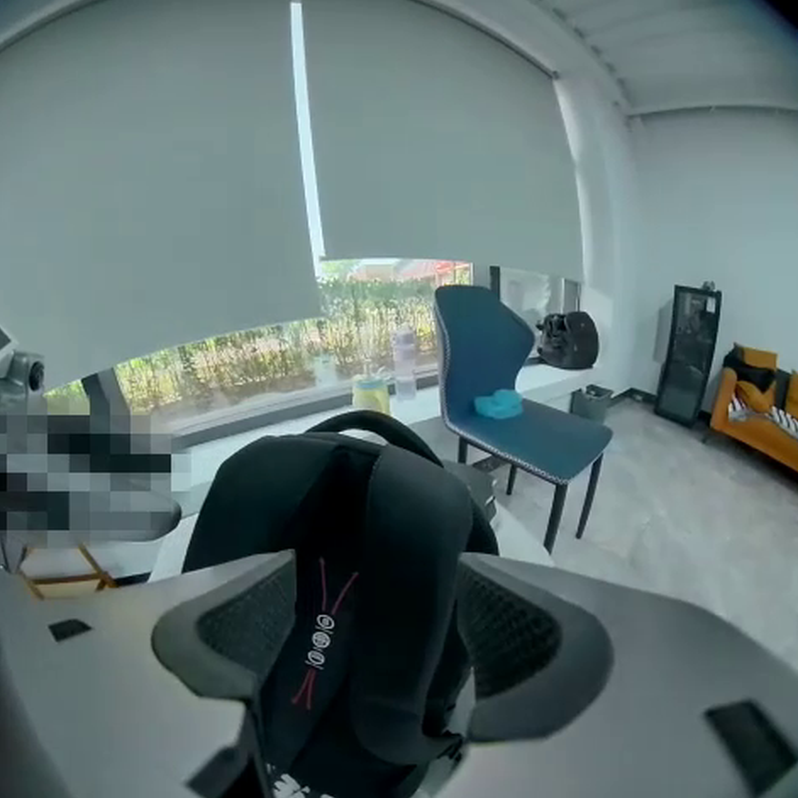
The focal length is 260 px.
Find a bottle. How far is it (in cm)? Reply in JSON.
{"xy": [402, 339], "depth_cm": 100.2}
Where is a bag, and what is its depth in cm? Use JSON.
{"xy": [568, 336], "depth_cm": 139.2}
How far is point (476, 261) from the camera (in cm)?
103.6
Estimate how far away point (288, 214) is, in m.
0.70
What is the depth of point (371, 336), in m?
1.20
